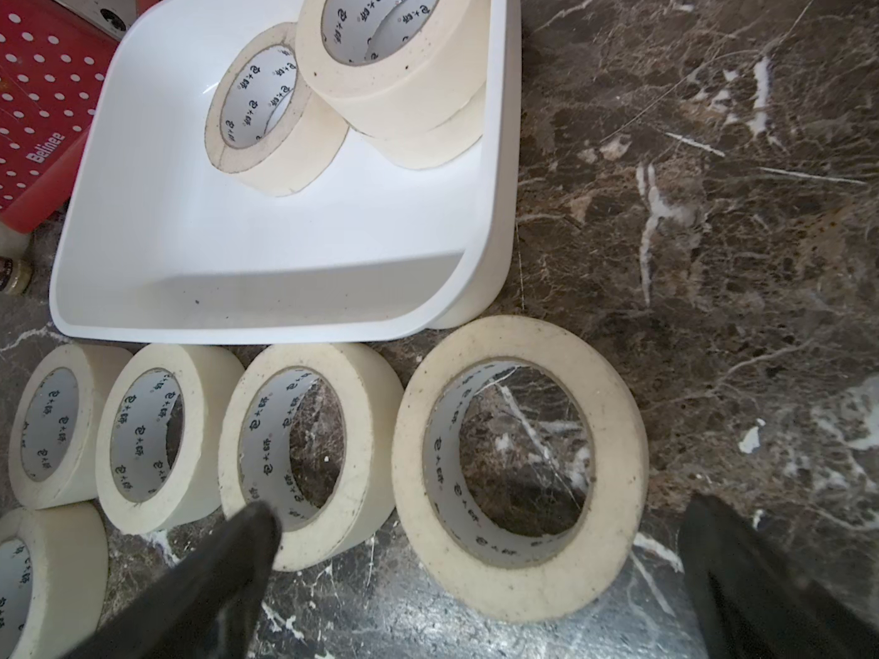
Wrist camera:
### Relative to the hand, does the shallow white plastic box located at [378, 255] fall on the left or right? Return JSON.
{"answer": "left"}

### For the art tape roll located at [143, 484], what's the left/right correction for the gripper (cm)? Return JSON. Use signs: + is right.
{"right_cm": -24.0}

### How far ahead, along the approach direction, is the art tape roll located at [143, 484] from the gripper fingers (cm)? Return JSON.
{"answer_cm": 14.0}

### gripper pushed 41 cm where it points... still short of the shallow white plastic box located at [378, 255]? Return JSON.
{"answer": false}

